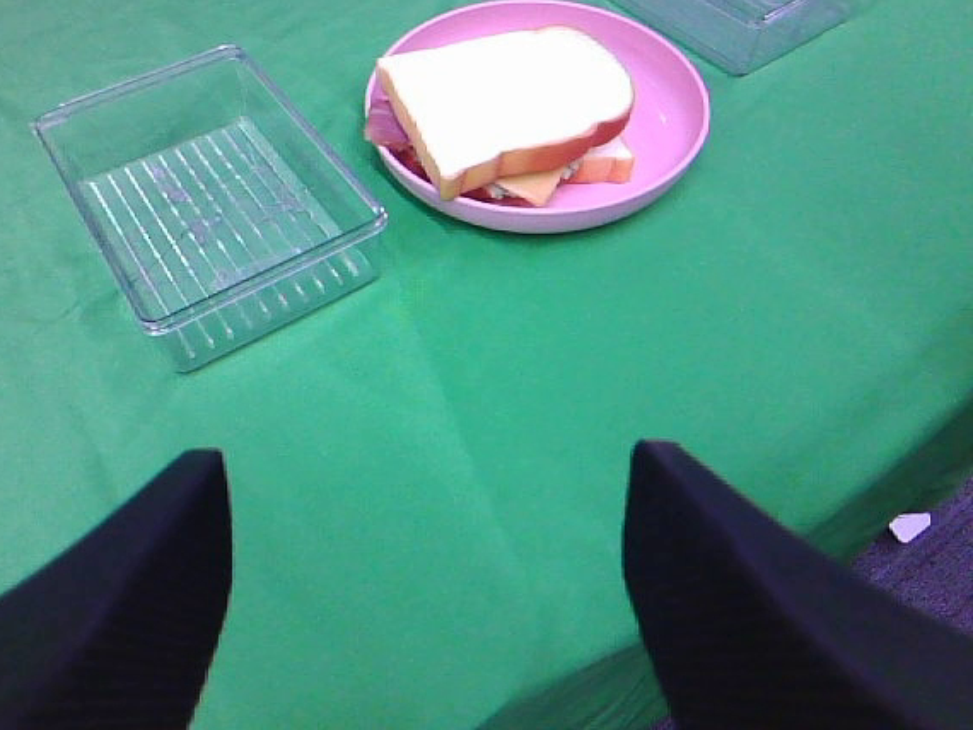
Prompt: Work out how far the pink plate located at (x=668, y=128) is from the bread located at (x=512, y=103).
[A] 11.2 centimetres
[B] 34.8 centimetres
[C] 19.7 centimetres
[D] 61.3 centimetres
Response: A

Prompt: Give your best guess for how wide the bread located at (x=512, y=103) is.
[A] 13.9 centimetres
[B] 6.5 centimetres
Response: A

